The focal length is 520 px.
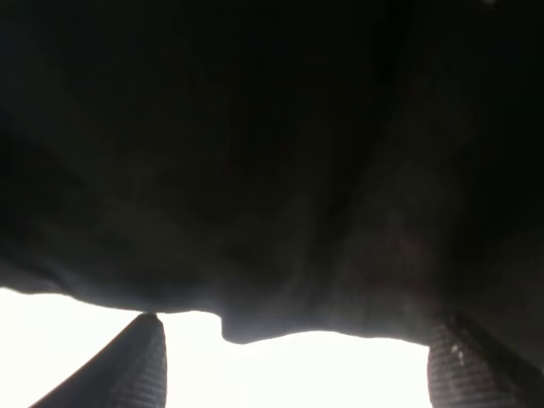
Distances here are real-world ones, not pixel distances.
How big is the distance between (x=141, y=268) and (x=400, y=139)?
0.082 metres

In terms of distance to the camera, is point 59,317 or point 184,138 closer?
point 184,138

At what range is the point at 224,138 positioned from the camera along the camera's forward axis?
0.130 metres

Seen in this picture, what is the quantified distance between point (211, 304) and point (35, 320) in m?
0.067

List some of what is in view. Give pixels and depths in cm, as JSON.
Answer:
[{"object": "black sleeve hem", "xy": [255, 326], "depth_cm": 15.1}]

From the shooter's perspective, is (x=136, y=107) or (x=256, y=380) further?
(x=256, y=380)

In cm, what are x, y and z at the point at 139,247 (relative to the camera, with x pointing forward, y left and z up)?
(14.9, 3.8, -1.3)

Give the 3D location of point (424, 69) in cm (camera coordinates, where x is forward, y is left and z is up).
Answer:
(11.6, -3.4, 2.9)

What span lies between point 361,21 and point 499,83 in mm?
33

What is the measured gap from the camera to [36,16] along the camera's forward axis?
0.125m

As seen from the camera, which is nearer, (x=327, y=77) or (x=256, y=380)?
(x=327, y=77)

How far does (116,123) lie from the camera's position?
5.23 inches

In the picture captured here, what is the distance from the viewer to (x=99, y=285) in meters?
0.154

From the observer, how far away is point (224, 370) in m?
0.171

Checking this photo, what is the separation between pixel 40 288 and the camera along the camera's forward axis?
156mm

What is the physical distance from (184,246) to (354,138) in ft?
0.185

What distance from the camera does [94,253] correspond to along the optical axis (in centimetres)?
15.2

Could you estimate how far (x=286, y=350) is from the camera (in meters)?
0.164
